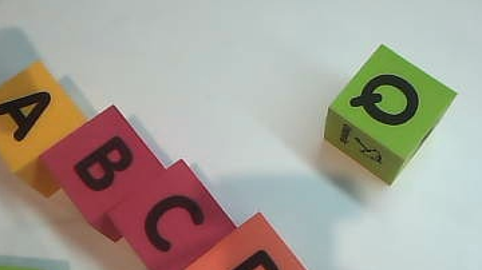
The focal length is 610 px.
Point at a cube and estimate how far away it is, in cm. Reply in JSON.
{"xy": [391, 104], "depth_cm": 33.8}
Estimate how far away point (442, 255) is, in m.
0.36
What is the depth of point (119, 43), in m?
0.41
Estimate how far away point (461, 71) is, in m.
0.40
